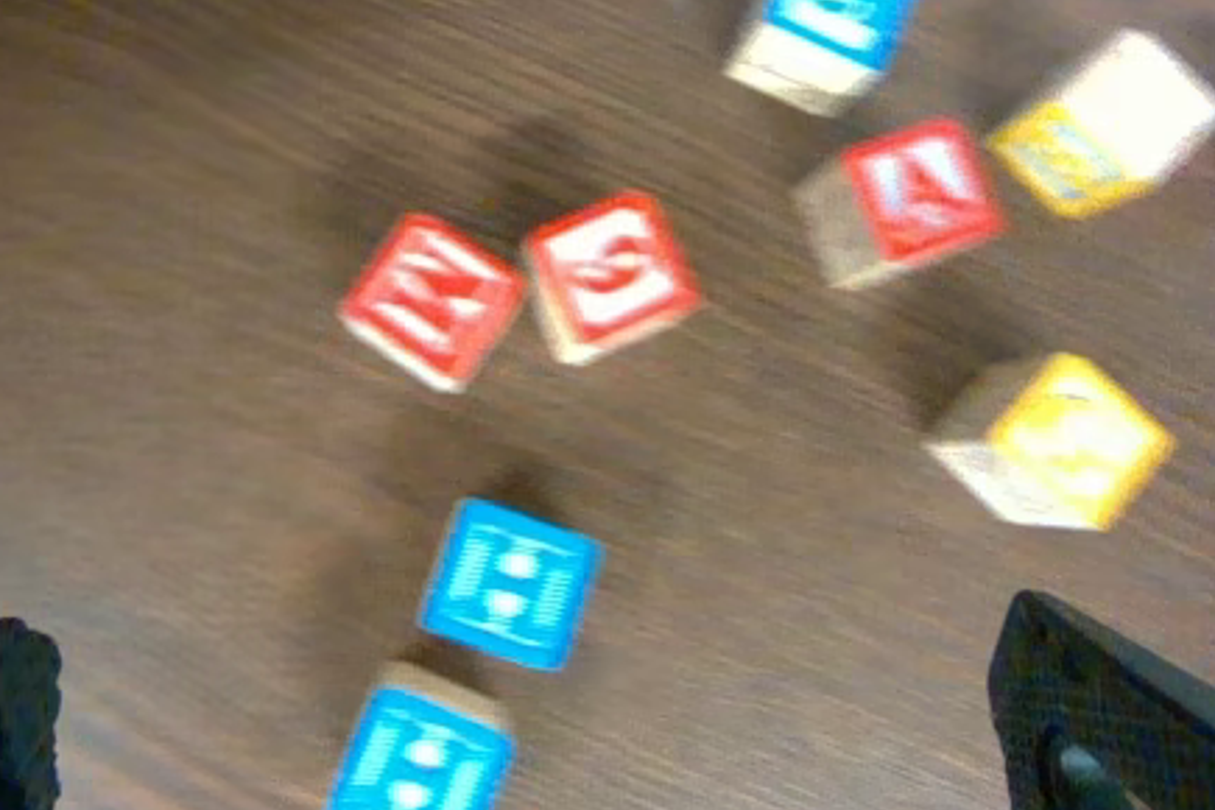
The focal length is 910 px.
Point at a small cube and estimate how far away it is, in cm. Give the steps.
Pixel: (895, 202)
Endpoints: (874, 141), (921, 266)
Size in the image = √((921 − 874)² + (266 − 141)²) = 134 px
Real size ≈ 3.3 cm
Depth = focal length × real size / size in the image = 910 × 3.3 / 134 = 22.4 cm
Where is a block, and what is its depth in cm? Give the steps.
Pixel: (1124, 118)
Endpoints: (1061, 79), (1163, 181)
Size in the image = √((1163 − 1061)² + (181 − 79)²) = 144 px
Real size ≈ 3.6 cm
Depth = focal length × real size / size in the image = 910 × 3.6 / 144 = 22.8 cm
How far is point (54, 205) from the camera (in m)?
0.241
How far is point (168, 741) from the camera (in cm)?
22.1
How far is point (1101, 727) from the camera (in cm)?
7.5
